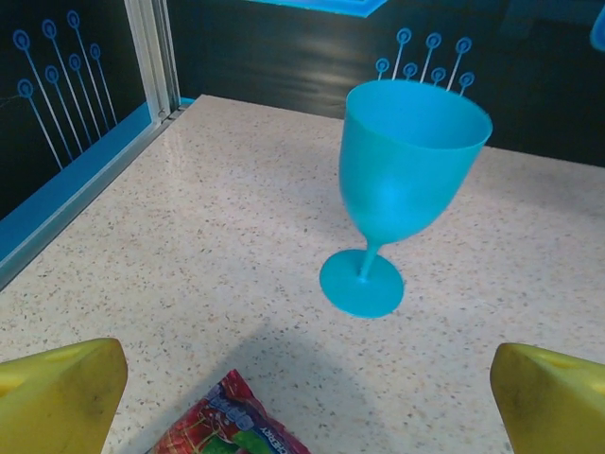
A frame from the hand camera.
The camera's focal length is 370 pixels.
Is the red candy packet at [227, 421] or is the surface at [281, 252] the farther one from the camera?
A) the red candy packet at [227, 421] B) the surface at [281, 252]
B) the surface at [281, 252]
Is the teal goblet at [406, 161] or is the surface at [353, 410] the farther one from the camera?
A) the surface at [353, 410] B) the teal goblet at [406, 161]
A) the surface at [353, 410]
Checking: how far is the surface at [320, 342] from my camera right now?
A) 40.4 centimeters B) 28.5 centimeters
B) 28.5 centimeters
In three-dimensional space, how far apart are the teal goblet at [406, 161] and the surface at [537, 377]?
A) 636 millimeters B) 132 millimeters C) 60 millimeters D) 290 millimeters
B) 132 millimeters
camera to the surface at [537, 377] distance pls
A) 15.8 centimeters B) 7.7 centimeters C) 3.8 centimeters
B) 7.7 centimeters
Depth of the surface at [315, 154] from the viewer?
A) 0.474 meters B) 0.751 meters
A) 0.474 meters
